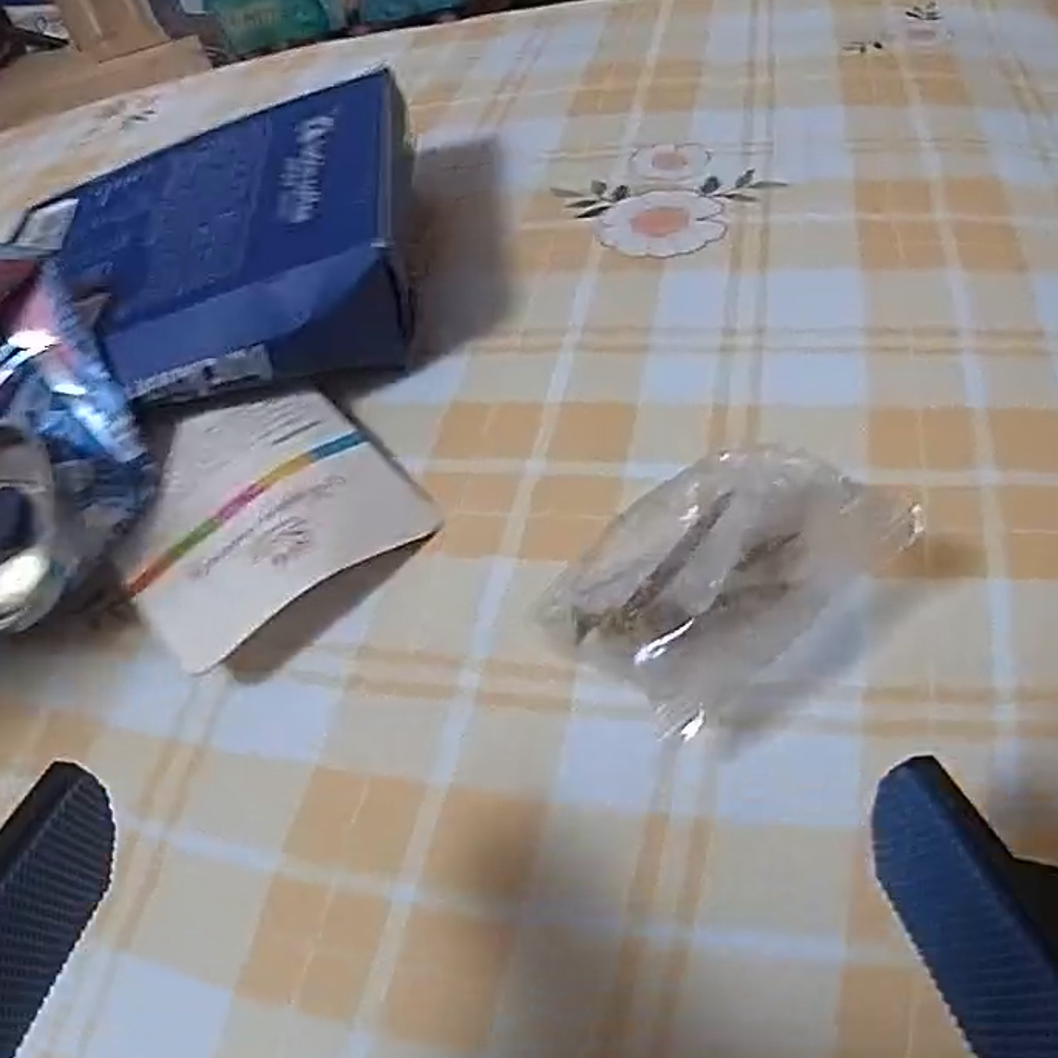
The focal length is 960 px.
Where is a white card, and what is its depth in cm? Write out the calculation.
Location: (288, 524)
Endpoints: (124, 590), (371, 440)
Apparent size = sqrt((371 - 124)^2 + (590 - 440)^2) = 289 px
True size ≈ 7.0 cm
Distance = focal length * true size / apparent size = 960 * 7.0 / 289 = 23.3 cm
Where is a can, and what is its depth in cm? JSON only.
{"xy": [17, 478], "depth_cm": 20.8}
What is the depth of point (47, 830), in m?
0.09
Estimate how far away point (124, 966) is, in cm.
16.2
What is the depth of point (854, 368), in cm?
21.9
